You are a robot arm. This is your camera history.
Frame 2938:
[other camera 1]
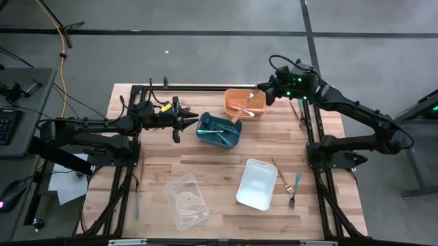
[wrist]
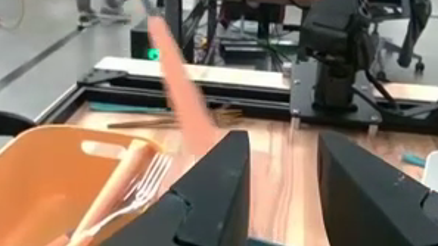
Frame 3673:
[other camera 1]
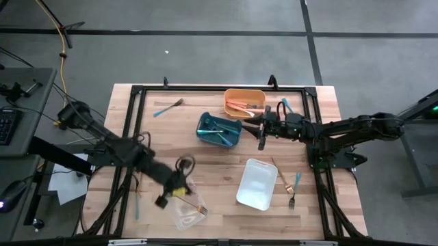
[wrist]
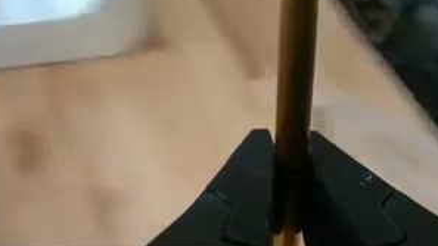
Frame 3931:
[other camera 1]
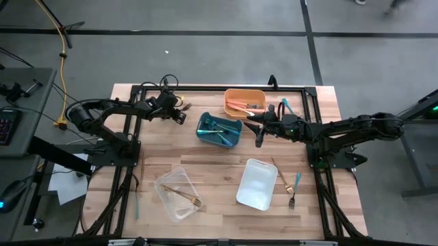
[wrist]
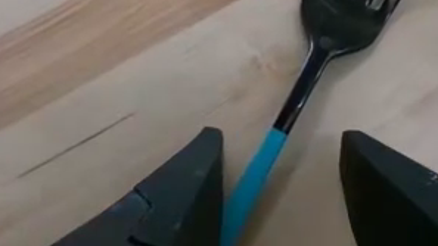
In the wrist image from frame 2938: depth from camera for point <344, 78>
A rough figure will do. Its depth is about 655 mm.
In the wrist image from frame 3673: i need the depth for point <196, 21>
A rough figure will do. Depth: 371 mm.
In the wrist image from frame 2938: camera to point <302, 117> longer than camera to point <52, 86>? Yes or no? no
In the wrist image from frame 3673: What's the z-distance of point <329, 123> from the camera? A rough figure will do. Roughly 331 mm from the viewpoint.
